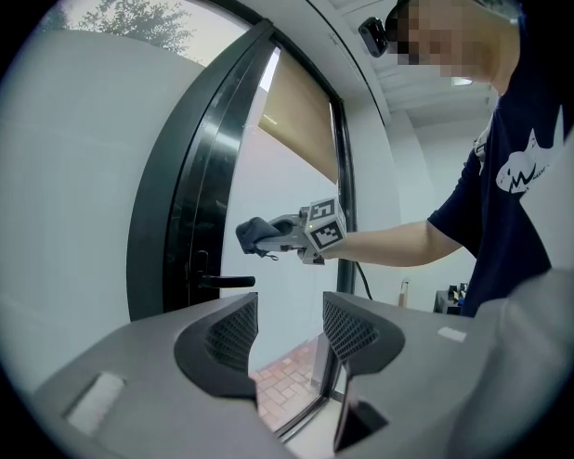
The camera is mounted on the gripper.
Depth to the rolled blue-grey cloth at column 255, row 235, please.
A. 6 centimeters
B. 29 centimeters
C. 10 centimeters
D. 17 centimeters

B.

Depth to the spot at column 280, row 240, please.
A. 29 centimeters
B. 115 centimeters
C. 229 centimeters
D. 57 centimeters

A.

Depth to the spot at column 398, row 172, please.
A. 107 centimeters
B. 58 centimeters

A.

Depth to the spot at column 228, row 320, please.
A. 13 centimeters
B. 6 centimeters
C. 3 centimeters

B.

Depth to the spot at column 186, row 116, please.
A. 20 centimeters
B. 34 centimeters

A.

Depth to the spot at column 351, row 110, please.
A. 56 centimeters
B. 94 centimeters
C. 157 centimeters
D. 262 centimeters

B.

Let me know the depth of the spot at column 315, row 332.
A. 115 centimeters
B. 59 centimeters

B.

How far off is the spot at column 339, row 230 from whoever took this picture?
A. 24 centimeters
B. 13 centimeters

A.

